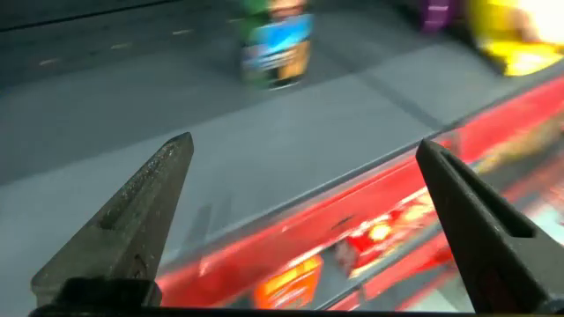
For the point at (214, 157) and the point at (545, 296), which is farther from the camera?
the point at (214, 157)
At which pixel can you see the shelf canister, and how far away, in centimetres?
(275, 48), 27.4 centimeters
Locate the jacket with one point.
not in this picture
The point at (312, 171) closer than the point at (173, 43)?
yep
